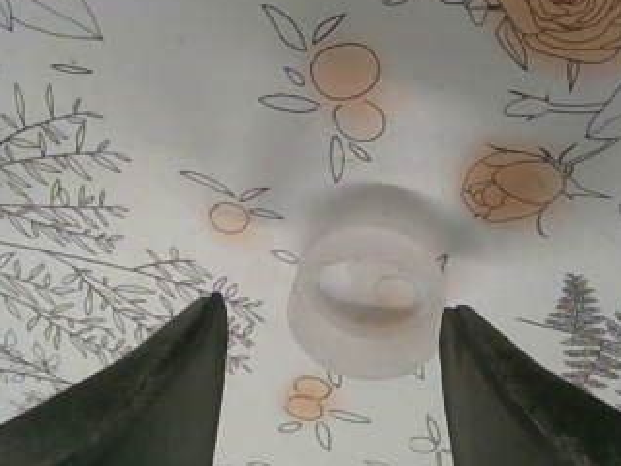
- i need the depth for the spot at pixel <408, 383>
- approximately 18.2 centimeters
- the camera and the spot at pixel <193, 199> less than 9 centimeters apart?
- no
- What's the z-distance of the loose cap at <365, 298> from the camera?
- approximately 16.8 centimeters
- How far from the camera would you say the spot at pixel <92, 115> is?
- approximately 15.2 centimeters
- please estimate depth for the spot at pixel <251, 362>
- approximately 18.6 centimeters
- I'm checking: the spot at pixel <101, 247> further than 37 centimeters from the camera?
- no
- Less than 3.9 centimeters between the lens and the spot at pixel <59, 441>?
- no
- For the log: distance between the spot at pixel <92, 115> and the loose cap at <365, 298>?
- approximately 6.9 centimeters
